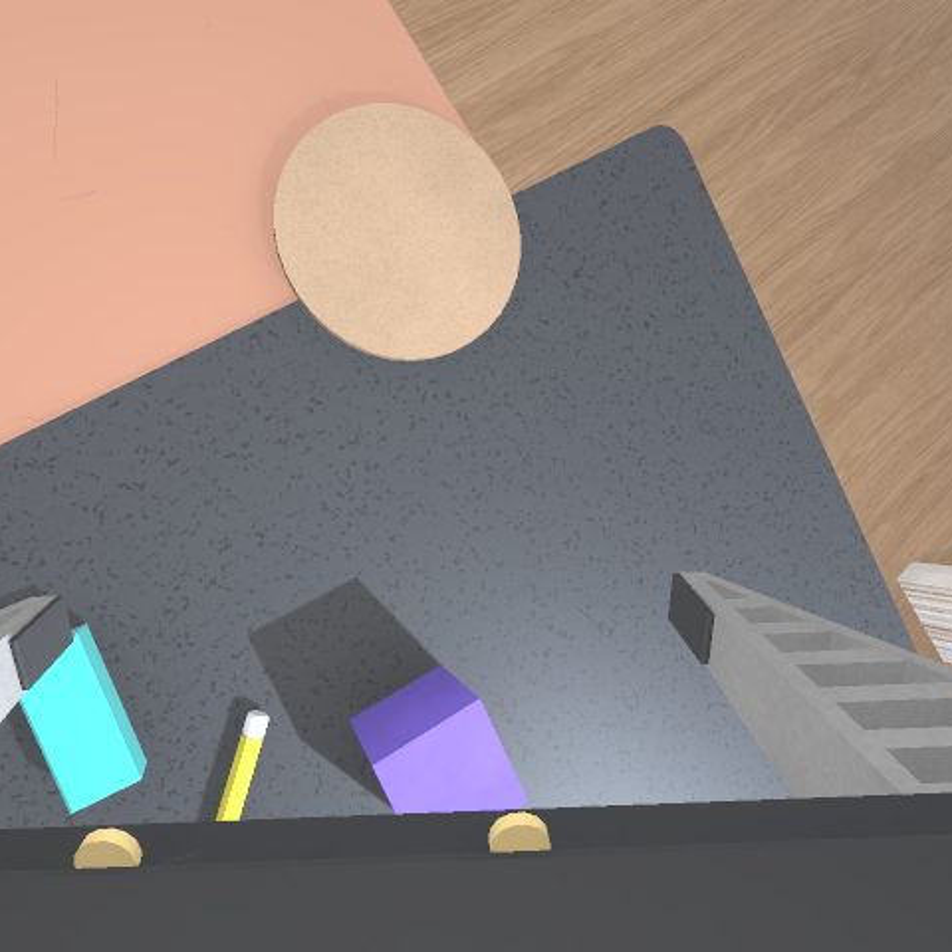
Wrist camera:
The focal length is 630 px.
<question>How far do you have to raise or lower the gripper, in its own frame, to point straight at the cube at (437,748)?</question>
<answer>down 10.0 centimetres</answer>
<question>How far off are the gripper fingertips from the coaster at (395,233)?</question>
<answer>roughly 18.9 centimetres</answer>
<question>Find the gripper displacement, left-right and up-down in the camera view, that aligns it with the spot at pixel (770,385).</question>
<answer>right 18.7 centimetres, up 0.1 centimetres</answer>
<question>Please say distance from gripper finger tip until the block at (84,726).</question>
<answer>roughly 15.3 centimetres</answer>
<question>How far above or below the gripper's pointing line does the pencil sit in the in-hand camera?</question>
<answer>down 11.7 centimetres</answer>
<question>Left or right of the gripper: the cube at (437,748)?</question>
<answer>right</answer>
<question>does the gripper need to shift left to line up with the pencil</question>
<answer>yep</answer>
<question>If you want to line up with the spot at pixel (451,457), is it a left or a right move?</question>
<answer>right</answer>
